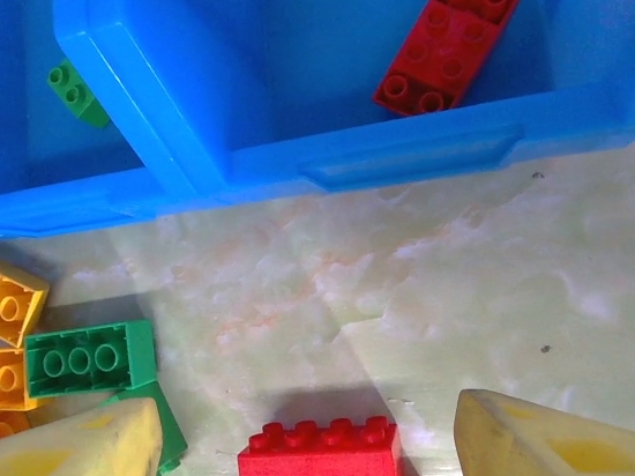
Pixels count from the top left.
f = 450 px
To swap the green lego at pixel 66,82 and the red lego at pixel 463,20, which way should someone at the camera slide the red lego at pixel 463,20, right or left?
Answer: Left
From the wrist camera's view, which side of the red lego at pixel 463,20 faces away from the gripper: left or right?
Answer: Right
Seen from the camera, which direction should I sweep my arm to get from the small green brick at pixel 173,441 over to the green lego at pixel 66,82: left or right?
Answer: Left
